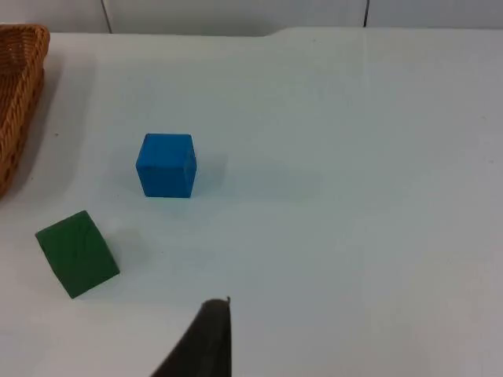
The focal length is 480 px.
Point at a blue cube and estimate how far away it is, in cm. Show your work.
Location: (165, 166)
Endpoints: (165, 197), (167, 134)
Apparent span = √((167 - 165)² + (197 - 134)²) = 63 px
Actual span ≈ 6.8 cm
Depth = focal length × actual span / apparent span = 480 × 6.8 / 63 = 51.8 cm
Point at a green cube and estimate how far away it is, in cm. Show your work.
Location: (76, 253)
Endpoints: (61, 220), (94, 286)
Apparent span = √((94 - 61)² + (286 - 220)²) = 74 px
Actual span ≈ 6.8 cm
Depth = focal length × actual span / apparent span = 480 × 6.8 / 74 = 44.1 cm
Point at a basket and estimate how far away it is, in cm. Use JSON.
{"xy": [16, 94], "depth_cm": 54.1}
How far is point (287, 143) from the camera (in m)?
0.57
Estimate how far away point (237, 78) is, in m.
0.66
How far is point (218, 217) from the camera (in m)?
0.50
